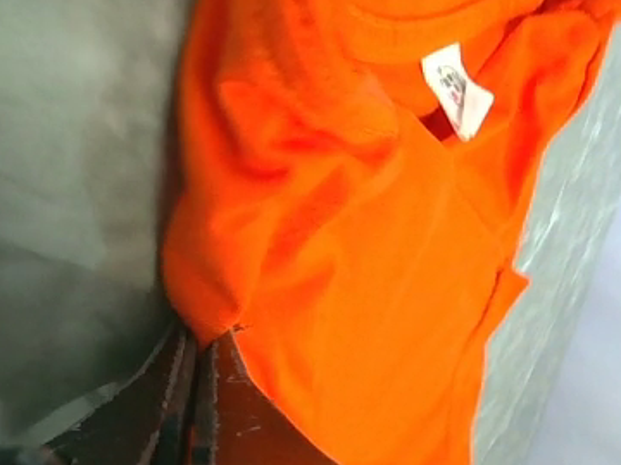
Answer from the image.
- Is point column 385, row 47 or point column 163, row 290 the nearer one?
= point column 163, row 290
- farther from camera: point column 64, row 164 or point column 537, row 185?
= point column 537, row 185
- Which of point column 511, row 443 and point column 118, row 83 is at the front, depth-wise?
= point column 118, row 83
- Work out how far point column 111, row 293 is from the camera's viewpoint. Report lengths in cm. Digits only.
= 12.7
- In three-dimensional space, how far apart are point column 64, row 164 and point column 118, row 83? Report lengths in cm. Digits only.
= 1.7
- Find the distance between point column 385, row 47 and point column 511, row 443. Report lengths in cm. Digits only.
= 51.6
